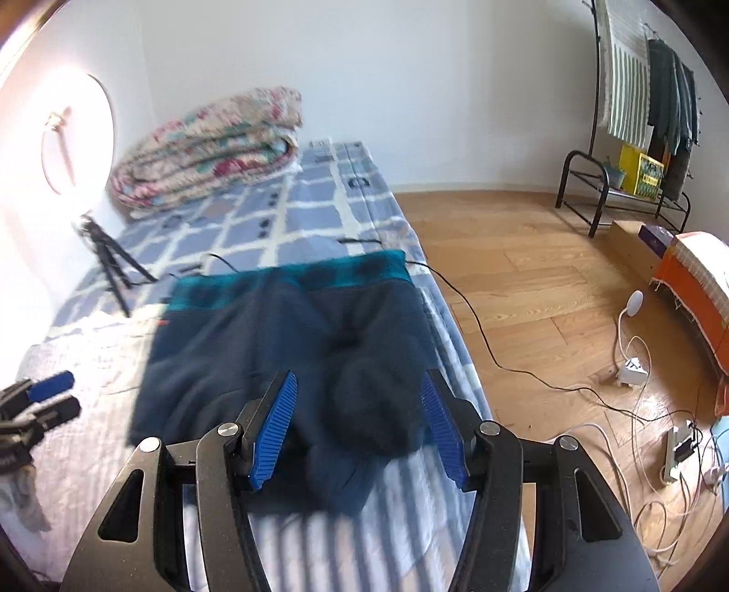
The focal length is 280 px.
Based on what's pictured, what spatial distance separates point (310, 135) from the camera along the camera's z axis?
47.49 inches

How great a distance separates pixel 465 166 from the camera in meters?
1.367

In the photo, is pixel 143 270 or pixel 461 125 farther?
pixel 461 125

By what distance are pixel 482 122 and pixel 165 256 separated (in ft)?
5.143

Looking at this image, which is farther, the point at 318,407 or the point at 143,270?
the point at 143,270

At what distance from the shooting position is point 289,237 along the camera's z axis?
556 millimetres

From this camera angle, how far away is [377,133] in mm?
1230

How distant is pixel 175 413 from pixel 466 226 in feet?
4.013

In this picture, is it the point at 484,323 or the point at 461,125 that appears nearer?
the point at 484,323

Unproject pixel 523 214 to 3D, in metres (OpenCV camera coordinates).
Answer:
(0.879, -0.474, 1.220)

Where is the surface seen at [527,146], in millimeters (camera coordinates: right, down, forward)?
(1029, -939, 1240)

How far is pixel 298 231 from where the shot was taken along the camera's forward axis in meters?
0.570

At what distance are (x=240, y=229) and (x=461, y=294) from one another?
656mm

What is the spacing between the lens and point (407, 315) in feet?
0.832

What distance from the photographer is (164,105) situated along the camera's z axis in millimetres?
915

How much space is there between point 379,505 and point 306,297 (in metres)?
0.217

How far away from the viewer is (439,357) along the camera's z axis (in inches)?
12.27

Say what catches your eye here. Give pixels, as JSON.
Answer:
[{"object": "ring light", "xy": [78, 137]}]
